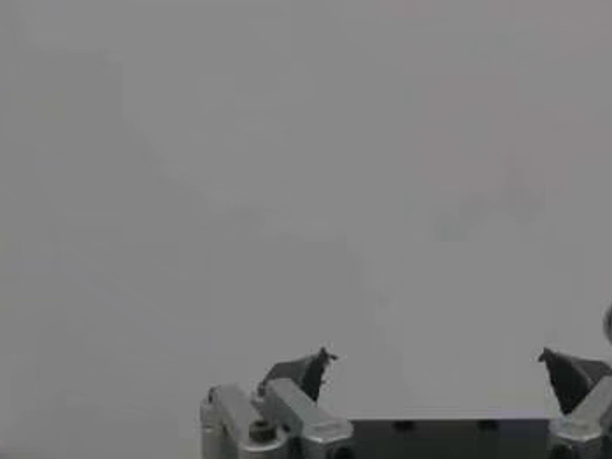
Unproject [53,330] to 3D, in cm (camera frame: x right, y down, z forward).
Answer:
(-28.1, 11.4, 71.0)

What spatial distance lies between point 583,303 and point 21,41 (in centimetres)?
68.4

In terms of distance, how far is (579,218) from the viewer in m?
0.61

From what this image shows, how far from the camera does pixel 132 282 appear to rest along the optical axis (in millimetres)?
692

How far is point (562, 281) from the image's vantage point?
62.1 centimetres

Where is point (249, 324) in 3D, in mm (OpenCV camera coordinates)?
(-61, 109, 679)

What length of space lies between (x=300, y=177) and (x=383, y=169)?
0.09m

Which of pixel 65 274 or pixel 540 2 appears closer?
pixel 540 2

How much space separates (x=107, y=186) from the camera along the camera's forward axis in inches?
26.90

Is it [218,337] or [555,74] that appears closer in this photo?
[555,74]

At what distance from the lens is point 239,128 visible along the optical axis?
25.83 inches

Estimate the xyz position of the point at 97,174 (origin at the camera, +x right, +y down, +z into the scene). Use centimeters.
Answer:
(-22.5, -6.1, 68.3)

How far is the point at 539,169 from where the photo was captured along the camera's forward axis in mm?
611

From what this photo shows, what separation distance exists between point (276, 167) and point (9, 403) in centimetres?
41.2

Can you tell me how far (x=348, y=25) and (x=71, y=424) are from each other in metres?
0.55

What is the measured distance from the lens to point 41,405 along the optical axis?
2.367ft

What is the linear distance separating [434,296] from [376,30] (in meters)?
0.30

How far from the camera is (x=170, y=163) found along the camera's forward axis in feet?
2.20

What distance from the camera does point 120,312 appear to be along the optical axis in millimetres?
697

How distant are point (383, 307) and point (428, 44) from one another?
0.973 ft
